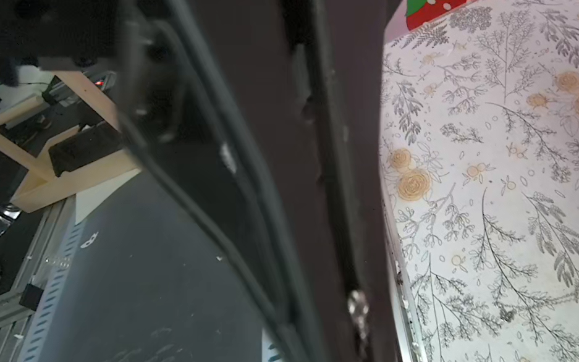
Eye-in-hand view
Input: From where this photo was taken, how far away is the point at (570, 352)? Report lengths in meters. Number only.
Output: 0.302
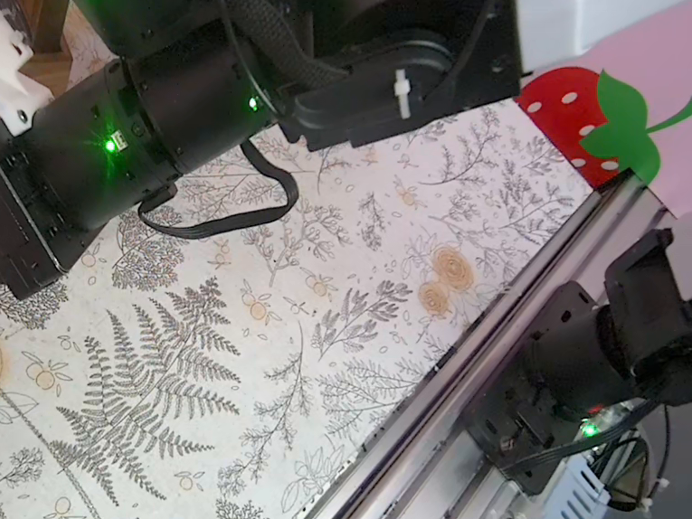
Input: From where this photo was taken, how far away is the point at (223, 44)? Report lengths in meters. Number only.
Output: 0.215
